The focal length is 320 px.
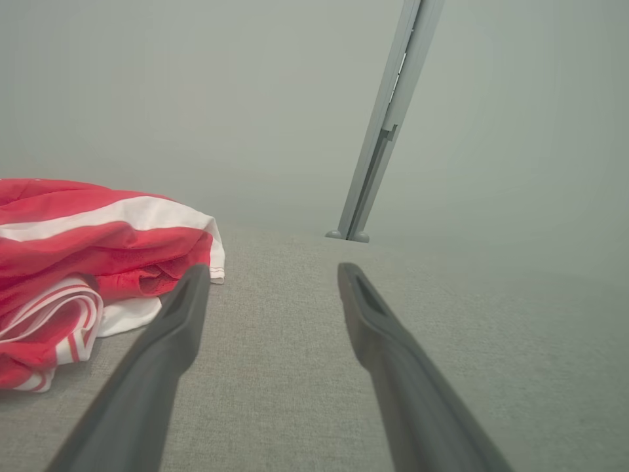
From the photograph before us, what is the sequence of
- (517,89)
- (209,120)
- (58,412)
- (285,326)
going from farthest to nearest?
(517,89) > (209,120) > (285,326) > (58,412)

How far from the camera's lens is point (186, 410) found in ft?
0.62

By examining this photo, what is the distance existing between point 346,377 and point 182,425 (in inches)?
4.74

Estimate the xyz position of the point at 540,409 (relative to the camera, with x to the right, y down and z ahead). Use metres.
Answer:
(0.180, 0.138, 0.261)

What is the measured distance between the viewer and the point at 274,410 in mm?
204

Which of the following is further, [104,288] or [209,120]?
[209,120]

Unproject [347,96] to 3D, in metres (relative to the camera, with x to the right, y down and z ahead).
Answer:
(0.066, -0.281, 0.667)

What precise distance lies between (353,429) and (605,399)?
0.25 meters

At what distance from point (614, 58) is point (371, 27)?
1.756 feet

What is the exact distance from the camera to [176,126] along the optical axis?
63.1cm

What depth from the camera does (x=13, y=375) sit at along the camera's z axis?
0.502 feet

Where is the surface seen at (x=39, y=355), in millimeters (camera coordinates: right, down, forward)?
(-157, 68, 162)

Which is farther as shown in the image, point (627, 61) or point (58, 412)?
point (627, 61)

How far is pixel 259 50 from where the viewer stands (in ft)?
1.97

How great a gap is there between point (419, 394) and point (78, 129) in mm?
767

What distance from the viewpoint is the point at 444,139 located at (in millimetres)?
751

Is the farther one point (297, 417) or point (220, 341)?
point (220, 341)

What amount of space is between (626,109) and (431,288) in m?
0.77

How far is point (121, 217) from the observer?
0.24 meters

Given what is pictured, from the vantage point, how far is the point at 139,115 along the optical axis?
0.61 metres

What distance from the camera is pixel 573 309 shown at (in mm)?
446

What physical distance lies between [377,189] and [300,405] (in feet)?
2.09

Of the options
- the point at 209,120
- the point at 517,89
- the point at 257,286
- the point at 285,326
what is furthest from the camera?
the point at 517,89
